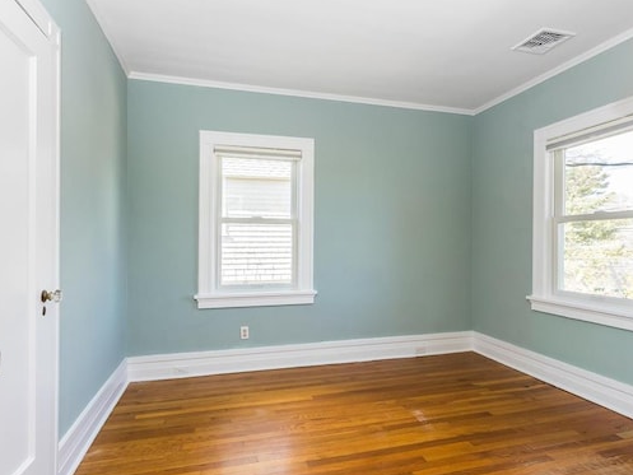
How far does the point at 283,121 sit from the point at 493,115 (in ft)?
6.79

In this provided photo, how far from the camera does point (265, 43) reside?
271 cm

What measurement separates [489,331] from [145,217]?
3414 millimetres

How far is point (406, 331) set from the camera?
382 cm

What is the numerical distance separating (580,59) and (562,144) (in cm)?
62

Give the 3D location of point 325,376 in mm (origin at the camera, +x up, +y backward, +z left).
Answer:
(-1201, -3260, -80)

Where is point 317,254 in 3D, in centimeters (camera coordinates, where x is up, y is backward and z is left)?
(-16, -359, -2)

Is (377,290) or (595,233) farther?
(377,290)

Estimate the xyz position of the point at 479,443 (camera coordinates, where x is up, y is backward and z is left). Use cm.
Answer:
(-119, -216, -94)

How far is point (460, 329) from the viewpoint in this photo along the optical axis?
13.1ft

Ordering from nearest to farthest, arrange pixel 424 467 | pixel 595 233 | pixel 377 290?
pixel 424 467
pixel 595 233
pixel 377 290

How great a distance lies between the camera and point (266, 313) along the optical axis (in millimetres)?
3456

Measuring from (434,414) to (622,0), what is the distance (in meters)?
2.74

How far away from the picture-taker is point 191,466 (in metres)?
1.95

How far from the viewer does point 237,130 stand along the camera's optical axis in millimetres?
3397

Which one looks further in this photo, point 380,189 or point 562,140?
point 380,189

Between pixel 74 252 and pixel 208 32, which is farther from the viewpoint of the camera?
pixel 208 32

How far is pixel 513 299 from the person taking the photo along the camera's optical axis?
3.50m

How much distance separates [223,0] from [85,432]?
257cm

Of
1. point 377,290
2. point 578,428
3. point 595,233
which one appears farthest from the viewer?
point 377,290

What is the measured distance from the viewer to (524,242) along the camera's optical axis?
3386 mm

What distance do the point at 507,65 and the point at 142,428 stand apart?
3692mm

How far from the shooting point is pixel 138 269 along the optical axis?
126 inches
